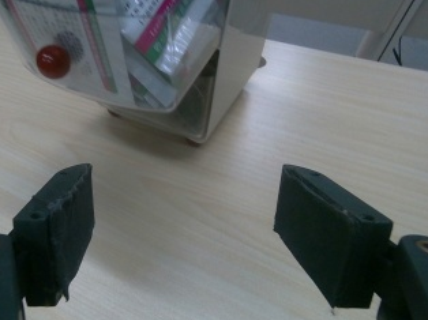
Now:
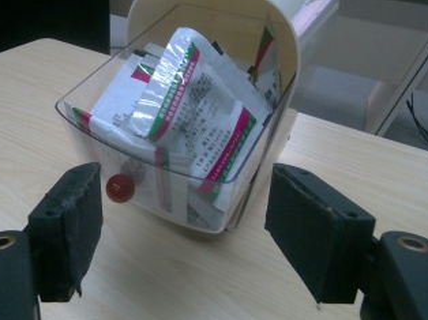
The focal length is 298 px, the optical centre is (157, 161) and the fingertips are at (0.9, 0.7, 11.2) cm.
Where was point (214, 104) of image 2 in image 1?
out of view
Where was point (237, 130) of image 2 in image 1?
out of view
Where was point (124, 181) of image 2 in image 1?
[57, 53]
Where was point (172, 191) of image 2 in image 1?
[109, 55]
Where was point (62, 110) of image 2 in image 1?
out of view
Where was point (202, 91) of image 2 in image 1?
out of view
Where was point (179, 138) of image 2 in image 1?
out of view
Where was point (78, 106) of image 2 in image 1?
out of view
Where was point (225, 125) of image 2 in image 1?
out of view
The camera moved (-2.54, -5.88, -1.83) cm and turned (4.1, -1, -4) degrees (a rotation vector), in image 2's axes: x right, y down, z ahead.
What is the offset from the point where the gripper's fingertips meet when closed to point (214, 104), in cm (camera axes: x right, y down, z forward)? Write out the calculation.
In image 1: out of view, so can't triangulate
Depth by eye ≈ 16.0 cm
Right of the camera = (x - centre x) × depth / focal length = (214 - 157) × 16.0 / 298 = 3.1 cm
Down from the camera = (y - centre y) × depth / focal length = (104 - 161) × 16.0 / 298 = -3.1 cm
From the fingertips = (right, down, depth) - fingertips = (3.1, -3.1, 16.0) - (0.9, 0.7, 11.2) = (2.2, -3.8, 4.8) cm
Is that point where the fingertips would close? no
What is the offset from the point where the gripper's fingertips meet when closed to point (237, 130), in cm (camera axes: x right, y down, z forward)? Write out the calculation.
In image 1: out of view, so can't triangulate
Depth by eye ≈ 16.8 cm
Right of the camera = (x - centre x) × depth / focal length = (237 - 157) × 16.8 / 298 = 4.5 cm
Down from the camera = (y - centre y) × depth / focal length = (130 - 161) × 16.8 / 298 = -1.7 cm
From the fingertips = (right, down, depth) - fingertips = (4.5, -1.7, 16.8) - (0.9, 0.7, 11.2) = (3.6, -2.4, 5.6) cm
Is that point where the fingertips would close? no
